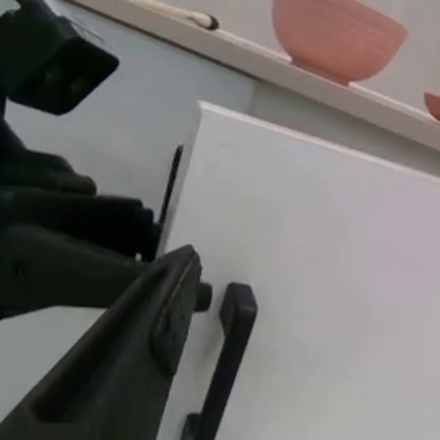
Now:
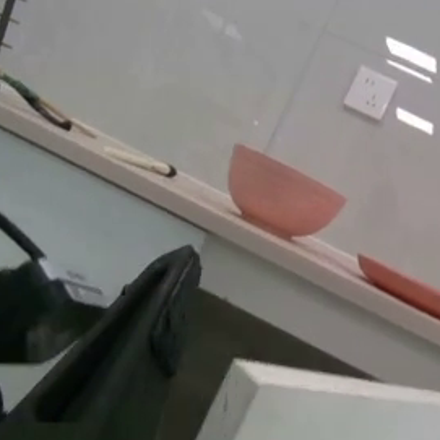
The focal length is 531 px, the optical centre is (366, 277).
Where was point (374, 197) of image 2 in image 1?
[436, 43]
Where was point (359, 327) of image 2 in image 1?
[429, 172]
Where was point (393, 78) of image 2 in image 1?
out of view
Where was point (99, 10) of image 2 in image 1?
out of view
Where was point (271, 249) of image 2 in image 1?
[327, 90]
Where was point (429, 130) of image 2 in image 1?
out of view
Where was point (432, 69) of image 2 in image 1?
out of view
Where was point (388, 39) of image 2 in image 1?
out of view
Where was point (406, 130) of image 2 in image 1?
out of view
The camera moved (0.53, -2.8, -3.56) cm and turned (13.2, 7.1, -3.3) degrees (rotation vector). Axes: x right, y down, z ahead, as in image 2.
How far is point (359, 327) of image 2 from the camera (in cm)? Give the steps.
In image 1: (429, 172)
Lens distortion: small
Corrected for the turn = (429, 172) rotated by (-13.2, -7.1, 3.3) degrees = (364, 298)
Disparity in y = 298 − 327 = -29 px
Pixels from centre = 298 − 277 = 21 px
Depth = (focal length × move down − pixels from centre × move ahead) / disparity = (531 × (-2.8) − 21 × (-3.56)) / (-29) = (-1486.8 − (-74.76)) / (-29) = -1412.04 / (-29) = 48.7 cm
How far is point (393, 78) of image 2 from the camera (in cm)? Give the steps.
In image 1: out of view, so can't triangulate
Depth ≈ 107.4 cm
